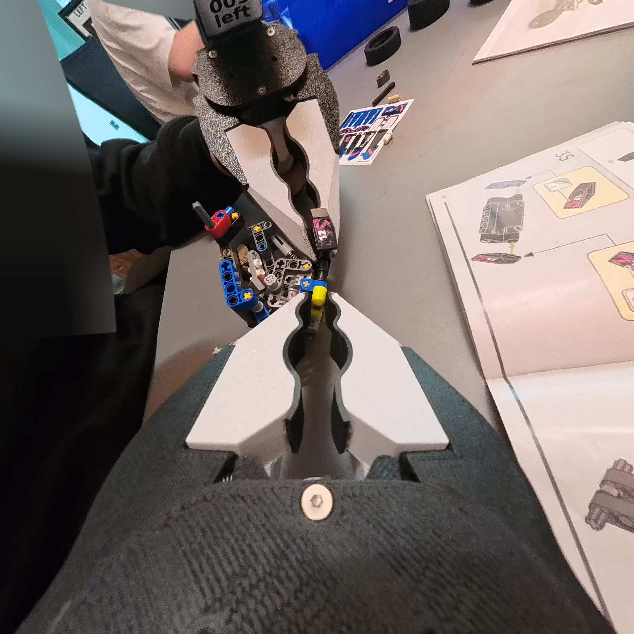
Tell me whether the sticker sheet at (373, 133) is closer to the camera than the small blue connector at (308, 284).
Nope
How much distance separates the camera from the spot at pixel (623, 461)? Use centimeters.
Around 8.5 centimeters.
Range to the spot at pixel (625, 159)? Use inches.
About 5.2 inches.
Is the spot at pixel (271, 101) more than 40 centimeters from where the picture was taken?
Nope
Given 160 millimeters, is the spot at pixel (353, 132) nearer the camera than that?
Nope
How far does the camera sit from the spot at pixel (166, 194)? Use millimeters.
Roughly 304 millimeters from the viewpoint.
